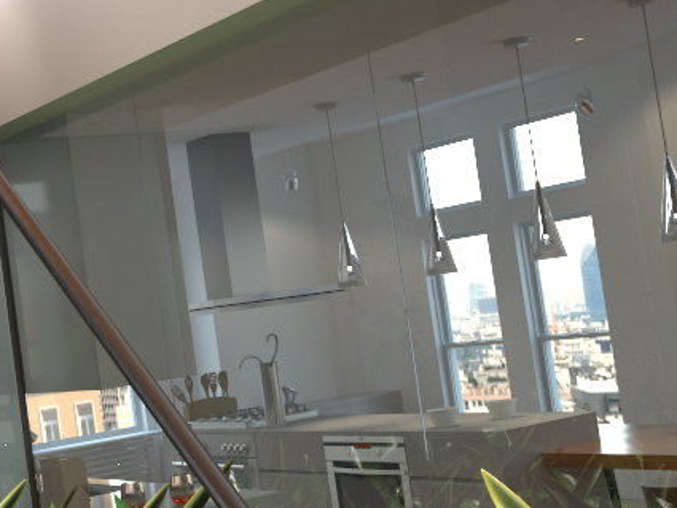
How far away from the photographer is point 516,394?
3206mm

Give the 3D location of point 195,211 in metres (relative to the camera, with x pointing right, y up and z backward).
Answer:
(-0.43, 0.13, -4.23)

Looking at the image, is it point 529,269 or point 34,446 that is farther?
point 34,446

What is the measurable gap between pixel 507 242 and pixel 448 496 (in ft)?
2.15

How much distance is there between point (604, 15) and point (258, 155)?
1.29 m

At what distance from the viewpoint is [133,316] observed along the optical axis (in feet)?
15.1

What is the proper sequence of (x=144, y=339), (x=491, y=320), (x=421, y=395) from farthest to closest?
1. (x=144, y=339)
2. (x=421, y=395)
3. (x=491, y=320)

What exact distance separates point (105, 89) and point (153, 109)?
276mm

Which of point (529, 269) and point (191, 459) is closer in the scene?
point (191, 459)

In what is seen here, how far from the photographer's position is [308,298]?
380cm

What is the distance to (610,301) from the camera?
117 inches

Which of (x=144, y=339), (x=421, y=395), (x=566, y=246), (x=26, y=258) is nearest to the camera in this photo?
(x=566, y=246)

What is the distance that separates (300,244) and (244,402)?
1.87ft

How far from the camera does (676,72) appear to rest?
2.78 metres

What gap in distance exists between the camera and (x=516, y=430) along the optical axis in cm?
322

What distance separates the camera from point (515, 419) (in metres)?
3.22

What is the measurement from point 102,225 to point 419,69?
5.61ft

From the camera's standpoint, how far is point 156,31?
402cm

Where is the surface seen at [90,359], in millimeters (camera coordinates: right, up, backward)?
(-867, -369, -4887)

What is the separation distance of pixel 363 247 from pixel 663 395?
957 millimetres

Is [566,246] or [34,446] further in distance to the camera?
[34,446]

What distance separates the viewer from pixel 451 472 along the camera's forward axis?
3408mm

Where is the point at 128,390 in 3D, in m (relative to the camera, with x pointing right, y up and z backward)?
(-0.70, -0.46, -4.68)
